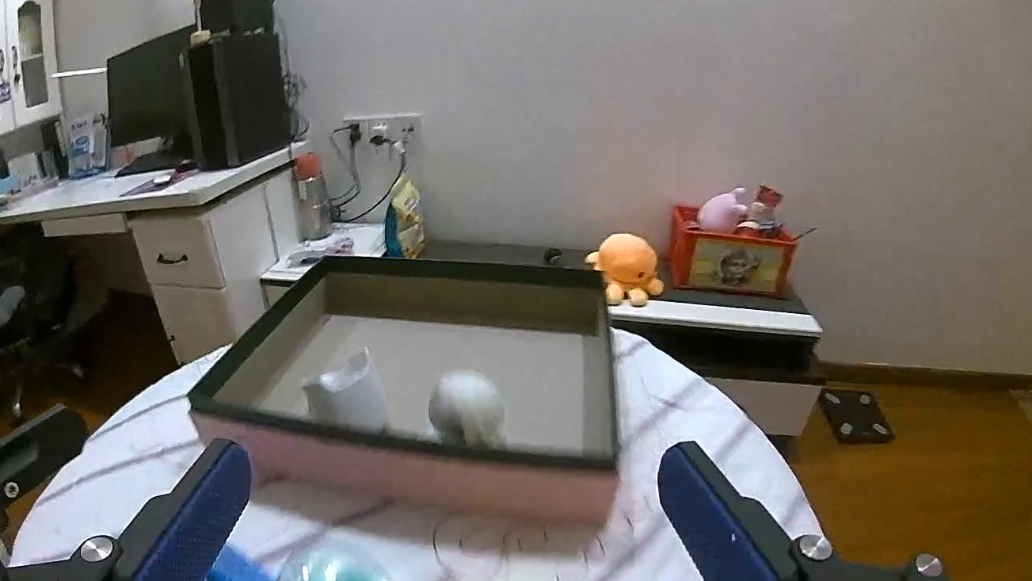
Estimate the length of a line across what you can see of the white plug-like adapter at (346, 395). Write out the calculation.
True size ≈ 5.2 cm
Edges: (308, 406), (382, 386)
Size in the image = √((382 - 308)² + (406 - 386)²) = 77 px
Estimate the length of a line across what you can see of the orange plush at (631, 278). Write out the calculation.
True size ≈ 18.7 cm
Edges: (609, 236), (646, 305)
Size in the image = √((646 - 609)² + (305 - 236)²) = 78 px
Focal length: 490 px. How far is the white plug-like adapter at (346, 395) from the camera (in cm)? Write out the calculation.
Depth = focal length · true size / size in the image = 490 · 5.2 / 77 = 33.1 cm
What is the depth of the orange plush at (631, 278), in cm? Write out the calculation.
Depth = focal length · true size / size in the image = 490 · 18.7 / 78 = 117.5 cm
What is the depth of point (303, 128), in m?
1.44
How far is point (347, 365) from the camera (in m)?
0.34
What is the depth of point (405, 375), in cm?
40.1
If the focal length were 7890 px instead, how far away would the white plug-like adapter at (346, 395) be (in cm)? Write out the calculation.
Depth = focal length · true size / size in the image = 7890 · 5.2 / 77 = 532.8 cm
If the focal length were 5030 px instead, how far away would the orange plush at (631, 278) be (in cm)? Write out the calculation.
Depth = focal length · true size / size in the image = 5030 · 18.7 / 78 = 1205.9 cm
